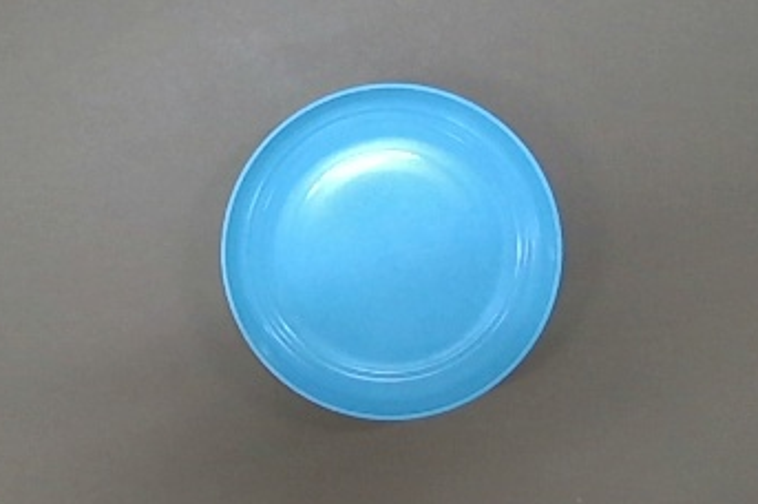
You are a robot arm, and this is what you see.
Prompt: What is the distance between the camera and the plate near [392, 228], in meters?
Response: about 0.518 m

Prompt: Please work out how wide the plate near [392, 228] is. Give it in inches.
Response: about 7.8 in

